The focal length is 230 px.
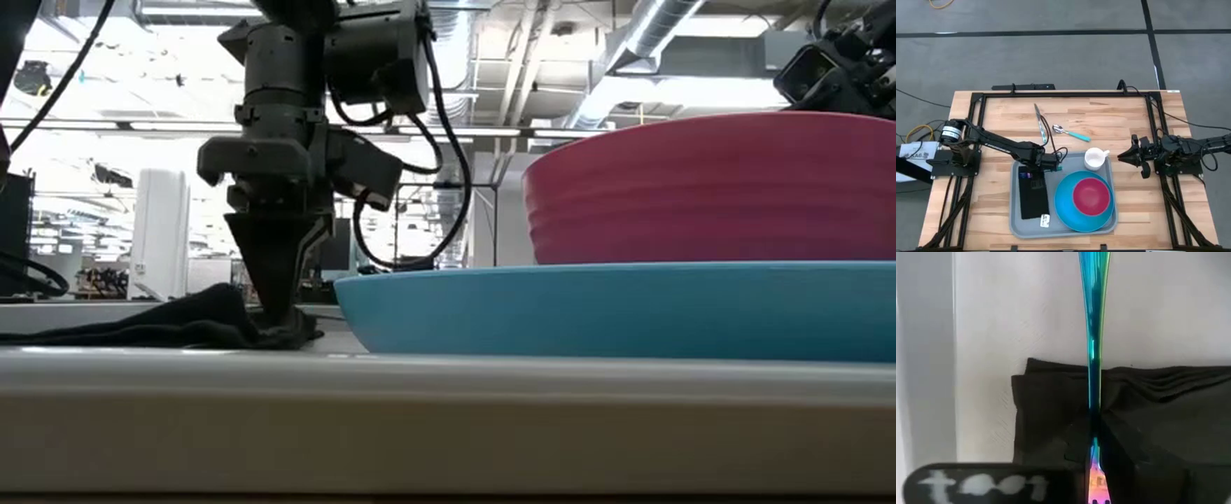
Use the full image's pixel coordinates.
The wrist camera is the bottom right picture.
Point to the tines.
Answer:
[1094,475]

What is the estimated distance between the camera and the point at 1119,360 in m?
0.122

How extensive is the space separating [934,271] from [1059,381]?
3.06 inches

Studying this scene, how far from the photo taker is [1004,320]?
117 millimetres

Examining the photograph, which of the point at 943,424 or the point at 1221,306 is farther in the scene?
the point at 943,424

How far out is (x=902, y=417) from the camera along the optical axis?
13.8 centimetres

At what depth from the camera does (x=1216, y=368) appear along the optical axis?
0.119 metres

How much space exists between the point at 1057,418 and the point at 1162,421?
0.059 meters

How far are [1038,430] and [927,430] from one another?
0.069 m

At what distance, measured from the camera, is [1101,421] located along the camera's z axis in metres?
0.090

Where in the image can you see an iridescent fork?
(1093, 357)

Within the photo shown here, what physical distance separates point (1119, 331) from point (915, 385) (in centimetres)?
11.7

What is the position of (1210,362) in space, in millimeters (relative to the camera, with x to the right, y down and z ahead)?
(82, -8, 121)

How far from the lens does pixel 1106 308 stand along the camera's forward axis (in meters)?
0.115

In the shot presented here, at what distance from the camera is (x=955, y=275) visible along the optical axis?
0.107 meters

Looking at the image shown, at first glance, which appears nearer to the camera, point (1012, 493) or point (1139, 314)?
point (1012, 493)

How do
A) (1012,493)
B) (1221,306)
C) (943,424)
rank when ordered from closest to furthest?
1. (1012,493)
2. (1221,306)
3. (943,424)

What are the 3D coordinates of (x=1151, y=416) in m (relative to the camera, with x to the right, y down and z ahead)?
(0.050, 0.022, 0.125)

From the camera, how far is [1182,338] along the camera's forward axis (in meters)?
0.119
